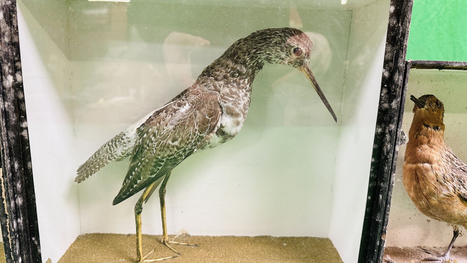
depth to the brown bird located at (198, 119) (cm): 25.9
